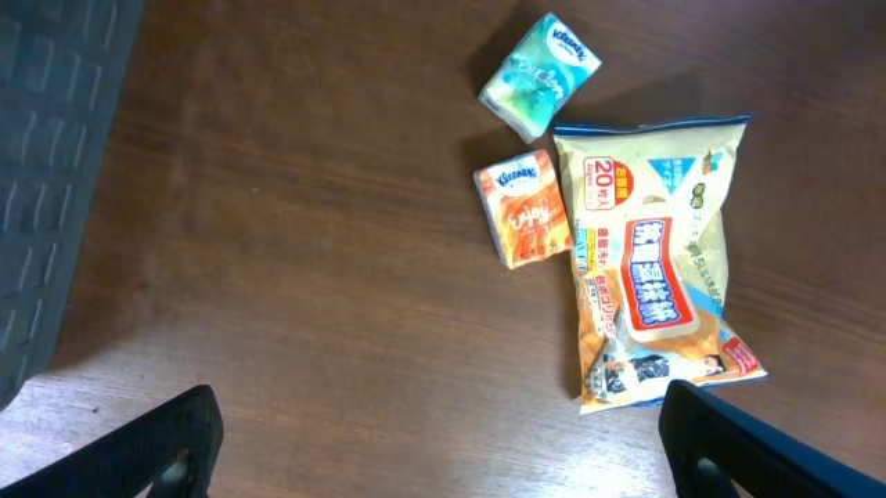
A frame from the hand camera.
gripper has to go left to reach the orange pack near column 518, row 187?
nope

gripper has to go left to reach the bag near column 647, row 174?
nope

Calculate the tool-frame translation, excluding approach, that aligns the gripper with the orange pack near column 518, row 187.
Move 2.0 inches to the right and 1.0 inches down.

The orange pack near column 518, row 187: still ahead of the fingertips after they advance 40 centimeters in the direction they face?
nope

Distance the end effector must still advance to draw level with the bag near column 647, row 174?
9.4 inches or so.

